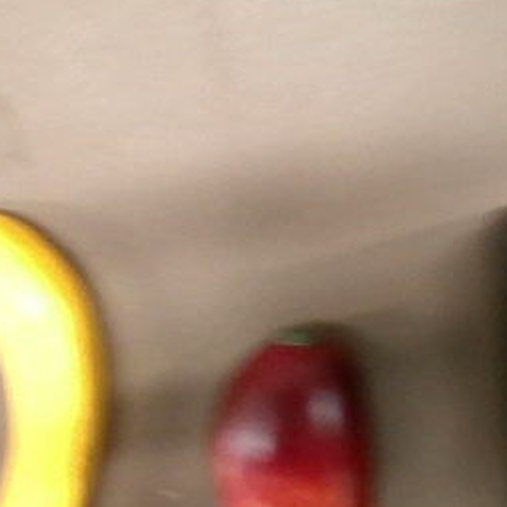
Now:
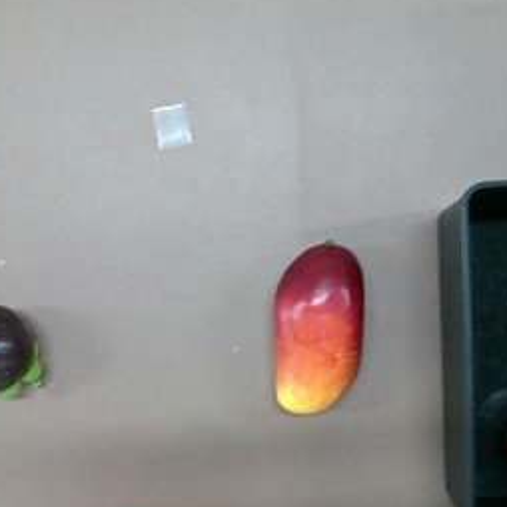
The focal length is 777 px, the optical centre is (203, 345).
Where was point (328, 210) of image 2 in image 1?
[293, 248]
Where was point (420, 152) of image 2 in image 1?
[452, 119]
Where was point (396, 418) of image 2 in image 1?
out of view
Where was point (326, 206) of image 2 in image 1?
[288, 241]
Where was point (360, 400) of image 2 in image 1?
out of view
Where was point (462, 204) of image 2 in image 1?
out of view
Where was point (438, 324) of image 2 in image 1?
out of view
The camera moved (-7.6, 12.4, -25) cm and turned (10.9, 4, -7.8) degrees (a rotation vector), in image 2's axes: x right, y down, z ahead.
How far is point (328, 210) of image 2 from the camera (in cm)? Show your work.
In image 1: (293, 248)
Lens distortion: small
Without the rotation = (293, 248) rotated by (-10.9, -4, 7.8) degrees = (240, 405)
Shift in y = 405 - 210 = 195 px
Pixels from centre = 405 - 345 = 60 px
Depth = (focal length * move down - pixels from centre * move ahead) / shift = (777 * 12.4 - 60 * (-25)) / 195 = (9634.8 - (-1500)) / 195 = 11134.8 / 195 = 57.1 cm
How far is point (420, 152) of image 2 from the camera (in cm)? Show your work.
In image 1: (452, 119)
Lens distortion: small
Without the rotation = (452, 119) rotated by (-10.9, -4, 7.8) degrees = (404, 305)
Shift in y = 305 - 152 = 153 px
Pixels from centre = 305 - 345 = -40 px
Depth = (focal length * move down - pixels from centre * move ahead) / shift = (777 * 12.4 - (-40) * (-25)) / 153 = (9634.8 - 1000) / 153 = 8634.8 / 153 = 56.4 cm
